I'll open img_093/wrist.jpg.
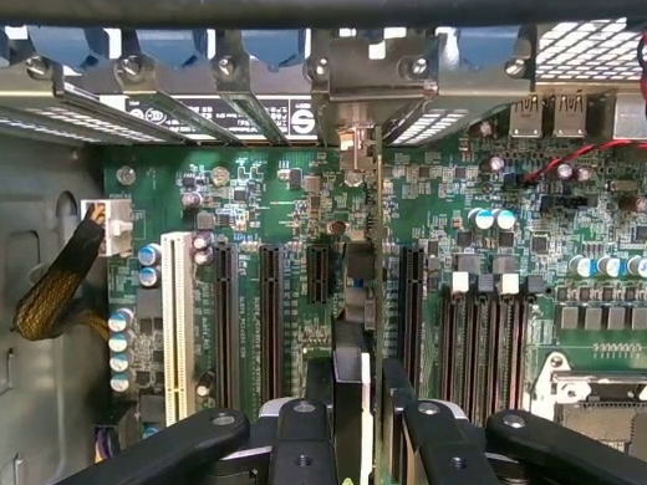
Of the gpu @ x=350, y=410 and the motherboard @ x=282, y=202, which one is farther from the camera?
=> motherboard
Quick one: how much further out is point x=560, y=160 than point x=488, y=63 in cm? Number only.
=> 8.4
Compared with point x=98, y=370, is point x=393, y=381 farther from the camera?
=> nope
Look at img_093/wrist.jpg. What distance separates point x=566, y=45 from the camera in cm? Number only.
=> 13.3
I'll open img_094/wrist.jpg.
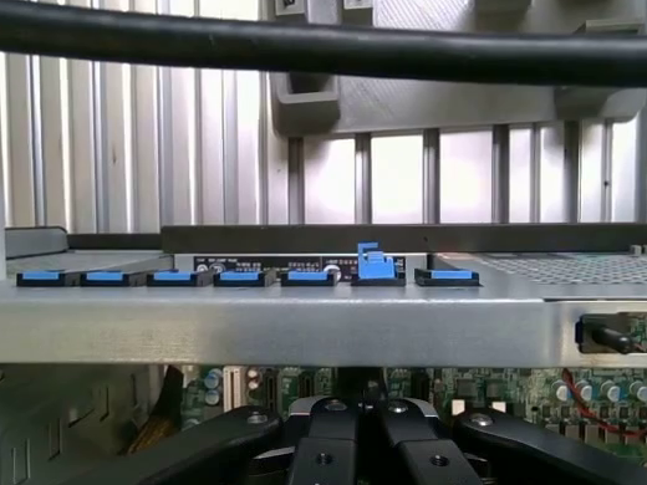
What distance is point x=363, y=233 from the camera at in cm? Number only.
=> 27.3
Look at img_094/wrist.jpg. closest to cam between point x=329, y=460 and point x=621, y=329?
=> point x=329, y=460
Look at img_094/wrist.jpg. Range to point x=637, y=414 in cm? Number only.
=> 26.3
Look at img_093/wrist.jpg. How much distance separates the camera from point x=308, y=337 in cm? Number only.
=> 22.2
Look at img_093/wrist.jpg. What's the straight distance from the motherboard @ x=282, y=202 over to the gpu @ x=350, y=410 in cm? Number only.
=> 11.2
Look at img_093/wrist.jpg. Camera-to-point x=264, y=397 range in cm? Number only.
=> 22.1
